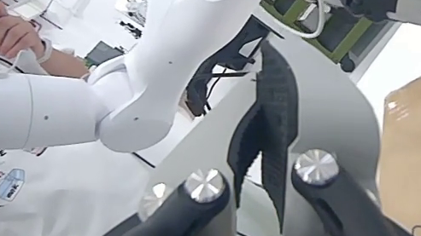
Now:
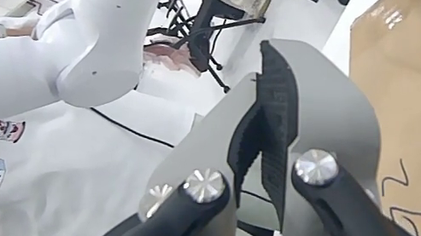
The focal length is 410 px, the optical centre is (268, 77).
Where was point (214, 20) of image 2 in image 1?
[216, 68]
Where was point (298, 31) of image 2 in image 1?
hidden
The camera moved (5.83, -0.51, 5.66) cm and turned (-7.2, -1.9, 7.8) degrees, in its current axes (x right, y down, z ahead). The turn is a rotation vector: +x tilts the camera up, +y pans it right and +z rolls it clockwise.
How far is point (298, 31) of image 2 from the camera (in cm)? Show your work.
Same point in image 1: hidden, so can't triangulate
Estimated depth ≈ 242.9 cm
